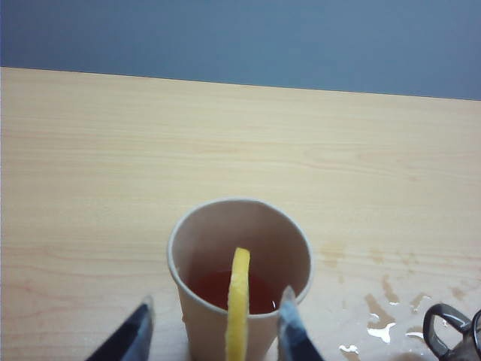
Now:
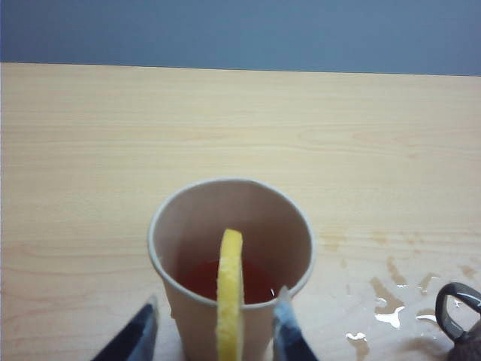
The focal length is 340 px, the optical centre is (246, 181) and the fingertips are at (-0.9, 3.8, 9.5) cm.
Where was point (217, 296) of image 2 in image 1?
[228, 307]
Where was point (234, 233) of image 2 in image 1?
[243, 251]
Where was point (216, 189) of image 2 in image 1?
[227, 208]
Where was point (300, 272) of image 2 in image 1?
[299, 288]
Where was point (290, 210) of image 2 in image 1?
[293, 230]
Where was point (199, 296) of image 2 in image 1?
[210, 304]
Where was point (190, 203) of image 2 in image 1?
[204, 219]
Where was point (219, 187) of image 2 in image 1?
[230, 206]
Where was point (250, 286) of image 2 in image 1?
[254, 298]
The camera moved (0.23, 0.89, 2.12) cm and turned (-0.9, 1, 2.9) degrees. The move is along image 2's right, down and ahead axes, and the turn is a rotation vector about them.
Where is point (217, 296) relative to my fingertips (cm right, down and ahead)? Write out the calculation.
In image 1: (228, 307)
Lens distortion: small
With the camera's turn undone = (228, 307) rotated by (0.9, -1, -2.9) degrees = (228, 302)
Parallax in x = 228 - 217 = 11 px
Pixels from centre = 228 - 246 = -18 px
Depth = (focal length * move right - pixels from centre * move ahead) / parallax = (340 * 0.23 - (-18) * 2.12) / 11 = (78.2 - (-38.16)) / 11 = 116.36 / 11 = 10.6 cm
Right of the camera = (x - centre x) * depth / focal length = (217 - 246) * 10.6 / 340 = -0.9 cm
Down from the camera = (y - centre y) * depth / focal length = (296 - 181) * 10.6 / 340 = 3.6 cm
From the fingertips = (right, down, depth) - fingertips = (-0.9, 3.6, 10.6) - (-0.9, 3.8, 9.5) = (0.0, -0.2, 1.1) cm
Would the fingertips close on that exact spot? maybe
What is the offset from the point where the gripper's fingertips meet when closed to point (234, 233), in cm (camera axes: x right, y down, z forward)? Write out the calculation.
In image 1: (243, 251)
Lens distortion: small
With the camera's turn undone = (243, 251) rotated by (0.9, -1, -2.9) degrees = (240, 246)
Parallax in y = 246 - 233 = 13 px
Pixels from centre = 246 - 181 = 65 px
Depth = (focal length * move down - pixels from centre * move ahead) / parallax = (340 * 0.89 - 65 * 2.12) / 13 = (302.6 - 137.8) / 13 = 164.8 / 13 = 12.7 cm
Right of the camera = (x - centre x) * depth / focal length = (234 - 246) * 12.7 / 340 = -0.4 cm
Down from the camera = (y - centre y) * depth / focal length = (233 - 181) * 12.7 / 340 = 1.9 cm
From the fingertips = (right, down, depth) - fingertips = (-0.4, 1.9, 12.7) - (-0.9, 3.8, 9.5) = (0.5, -1.9, 3.2) cm
Would the fingertips close on that exact spot? no
